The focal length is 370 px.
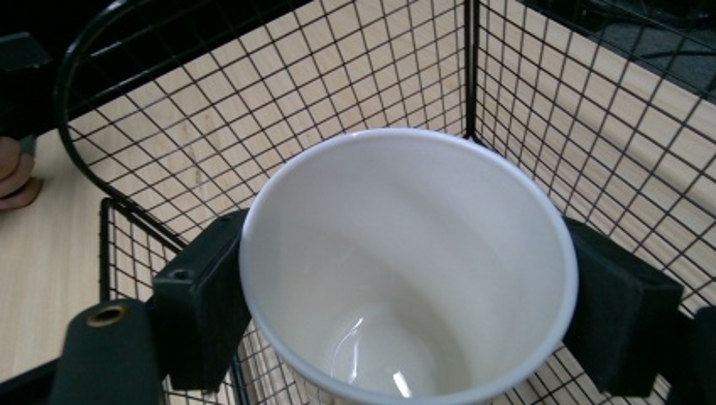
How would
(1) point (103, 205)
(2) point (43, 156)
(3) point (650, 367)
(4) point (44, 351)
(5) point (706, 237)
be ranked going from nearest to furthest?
(3) point (650, 367)
(1) point (103, 205)
(5) point (706, 237)
(4) point (44, 351)
(2) point (43, 156)

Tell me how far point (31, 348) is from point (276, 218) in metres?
0.288

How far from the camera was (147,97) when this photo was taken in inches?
16.14

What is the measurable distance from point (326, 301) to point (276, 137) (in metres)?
0.232

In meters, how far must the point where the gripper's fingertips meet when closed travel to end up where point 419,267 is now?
0.019

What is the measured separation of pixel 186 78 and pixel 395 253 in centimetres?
39.0

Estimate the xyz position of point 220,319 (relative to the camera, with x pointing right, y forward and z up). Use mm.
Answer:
(-25, 68, -22)

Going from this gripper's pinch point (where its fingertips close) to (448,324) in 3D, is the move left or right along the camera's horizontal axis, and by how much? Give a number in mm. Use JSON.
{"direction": "right", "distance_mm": 21}

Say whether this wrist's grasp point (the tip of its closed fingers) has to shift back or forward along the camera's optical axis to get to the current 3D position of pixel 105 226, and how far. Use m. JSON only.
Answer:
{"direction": "forward", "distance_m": 0.049}

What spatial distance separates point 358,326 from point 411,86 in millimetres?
236

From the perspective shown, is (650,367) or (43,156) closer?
(650,367)

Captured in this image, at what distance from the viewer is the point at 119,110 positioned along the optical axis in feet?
1.337

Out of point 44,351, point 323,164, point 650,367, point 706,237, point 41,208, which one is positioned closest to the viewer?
point 650,367

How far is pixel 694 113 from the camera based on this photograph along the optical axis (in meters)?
0.237

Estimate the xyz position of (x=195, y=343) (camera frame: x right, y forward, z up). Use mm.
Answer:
(-28, 62, -24)

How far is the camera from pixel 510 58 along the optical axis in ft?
1.001

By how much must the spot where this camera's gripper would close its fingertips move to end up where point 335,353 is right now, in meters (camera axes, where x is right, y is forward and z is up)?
(-0.016, 0.010, -0.044)

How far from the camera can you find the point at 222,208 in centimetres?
28.9

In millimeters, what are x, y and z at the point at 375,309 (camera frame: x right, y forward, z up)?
(7, 135, -40)

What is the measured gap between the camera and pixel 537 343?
0.067 metres

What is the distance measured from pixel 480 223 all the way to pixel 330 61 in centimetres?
31.4

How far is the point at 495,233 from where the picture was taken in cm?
9.1

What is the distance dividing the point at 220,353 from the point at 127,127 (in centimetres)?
39.7

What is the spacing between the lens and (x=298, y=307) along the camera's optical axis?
0.095 meters

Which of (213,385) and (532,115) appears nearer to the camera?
(213,385)

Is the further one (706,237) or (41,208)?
(41,208)

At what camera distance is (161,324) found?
0.061m
